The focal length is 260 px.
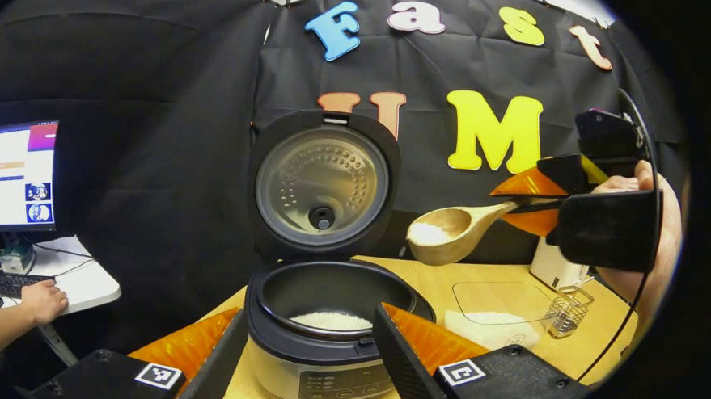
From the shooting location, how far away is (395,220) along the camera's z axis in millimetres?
815

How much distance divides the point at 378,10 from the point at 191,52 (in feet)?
2.429

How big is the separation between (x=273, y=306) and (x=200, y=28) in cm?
105.2

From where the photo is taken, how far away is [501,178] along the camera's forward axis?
709 millimetres

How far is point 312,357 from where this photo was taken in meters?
0.176

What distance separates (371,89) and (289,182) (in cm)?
64.3

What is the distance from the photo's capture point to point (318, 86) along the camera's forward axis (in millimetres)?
881

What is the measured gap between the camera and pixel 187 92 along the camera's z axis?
671mm

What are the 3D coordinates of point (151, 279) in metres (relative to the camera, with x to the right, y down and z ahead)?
(-0.676, 0.318, 0.635)

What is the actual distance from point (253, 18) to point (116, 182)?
942 mm

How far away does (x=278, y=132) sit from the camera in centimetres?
30.0

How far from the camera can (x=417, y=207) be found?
0.791m

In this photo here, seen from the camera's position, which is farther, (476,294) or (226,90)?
(226,90)

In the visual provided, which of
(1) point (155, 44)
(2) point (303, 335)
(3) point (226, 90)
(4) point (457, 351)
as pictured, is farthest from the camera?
(3) point (226, 90)

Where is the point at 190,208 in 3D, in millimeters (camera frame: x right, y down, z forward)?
(-553, 36, 744)

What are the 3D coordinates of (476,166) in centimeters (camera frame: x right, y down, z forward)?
(37.6, -11.2, 73.0)

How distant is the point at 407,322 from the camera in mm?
123

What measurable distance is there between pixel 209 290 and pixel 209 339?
0.930 m

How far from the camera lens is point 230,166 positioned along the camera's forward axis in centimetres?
85.2

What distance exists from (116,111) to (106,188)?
0.280m

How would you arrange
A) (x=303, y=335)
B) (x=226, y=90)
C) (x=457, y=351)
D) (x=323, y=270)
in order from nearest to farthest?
(x=457, y=351) < (x=303, y=335) < (x=323, y=270) < (x=226, y=90)

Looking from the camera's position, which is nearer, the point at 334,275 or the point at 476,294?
the point at 334,275
